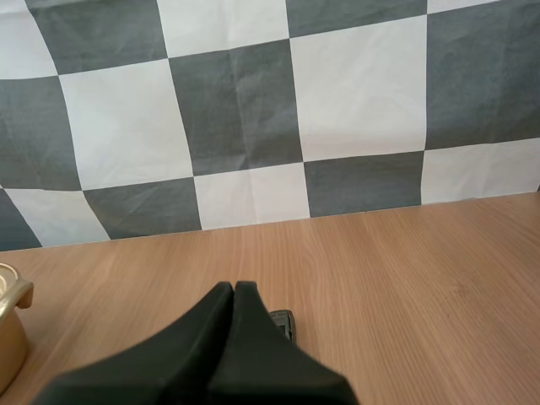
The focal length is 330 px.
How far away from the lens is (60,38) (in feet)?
1.33

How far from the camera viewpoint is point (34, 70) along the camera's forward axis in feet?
1.38

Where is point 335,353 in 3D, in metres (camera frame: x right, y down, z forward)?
(0.051, 0.119, 0.263)

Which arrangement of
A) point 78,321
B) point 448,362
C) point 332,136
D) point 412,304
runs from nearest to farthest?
1. point 448,362
2. point 412,304
3. point 78,321
4. point 332,136

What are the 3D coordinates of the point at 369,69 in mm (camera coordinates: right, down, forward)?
(118, -164, 391)

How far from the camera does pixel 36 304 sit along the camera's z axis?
0.37 m

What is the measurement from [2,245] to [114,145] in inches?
12.04

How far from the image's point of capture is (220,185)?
46.0cm

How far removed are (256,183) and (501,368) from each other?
12.88 inches

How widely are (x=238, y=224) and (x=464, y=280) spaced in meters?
0.28

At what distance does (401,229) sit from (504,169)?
0.17m

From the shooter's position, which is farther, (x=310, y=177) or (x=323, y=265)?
(x=310, y=177)

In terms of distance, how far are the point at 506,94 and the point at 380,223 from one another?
210 millimetres

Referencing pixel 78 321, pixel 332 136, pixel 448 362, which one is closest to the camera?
pixel 448 362

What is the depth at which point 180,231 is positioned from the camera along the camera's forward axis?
0.47 metres

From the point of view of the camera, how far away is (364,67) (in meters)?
0.39

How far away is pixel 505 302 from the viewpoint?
288 mm

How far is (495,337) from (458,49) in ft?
1.01

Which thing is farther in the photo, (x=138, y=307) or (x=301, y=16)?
(x=301, y=16)

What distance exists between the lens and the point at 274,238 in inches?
16.54

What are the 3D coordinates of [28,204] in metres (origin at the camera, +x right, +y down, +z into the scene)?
(-0.377, -0.002, 0.500)

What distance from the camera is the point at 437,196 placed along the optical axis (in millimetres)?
448

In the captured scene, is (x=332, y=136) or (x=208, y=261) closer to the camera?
(x=208, y=261)
